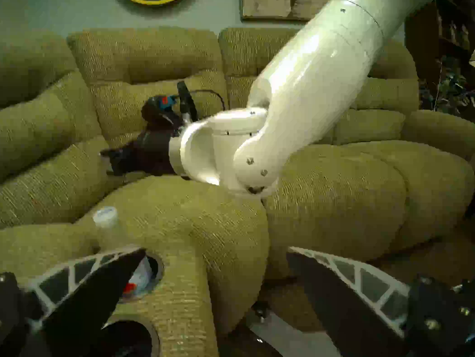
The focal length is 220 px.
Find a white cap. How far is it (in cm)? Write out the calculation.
Location: (105, 217)
Endpoints: (95, 223), (117, 212)
Span in pixels = sqrt((117 - 95)^2 + (223 - 212)^2) = 25 px
Real span ≈ 3.3 cm
Distance = focal length * real span / span in pixels = 220 * 3.3 / 25 = 29.0 cm
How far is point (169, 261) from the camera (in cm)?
37.8
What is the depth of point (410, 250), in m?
0.968
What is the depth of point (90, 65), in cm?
79.3
